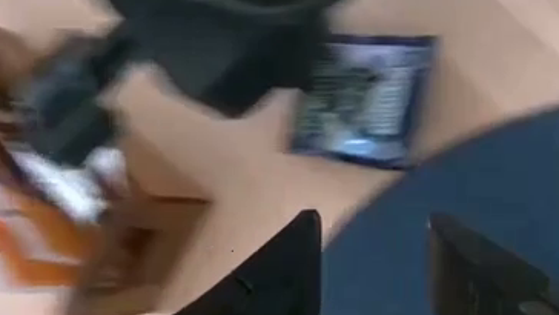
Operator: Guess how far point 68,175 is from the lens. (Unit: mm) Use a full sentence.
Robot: In this image, the depth of point 68,175 is roughly 249 mm.
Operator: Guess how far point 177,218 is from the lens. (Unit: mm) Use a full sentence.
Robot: In this image, the depth of point 177,218 is roughly 273 mm.
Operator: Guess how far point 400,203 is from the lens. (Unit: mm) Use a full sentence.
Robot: In this image, the depth of point 400,203 is roughly 231 mm.
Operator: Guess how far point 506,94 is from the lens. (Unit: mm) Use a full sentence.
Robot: In this image, the depth of point 506,94 is roughly 213 mm.
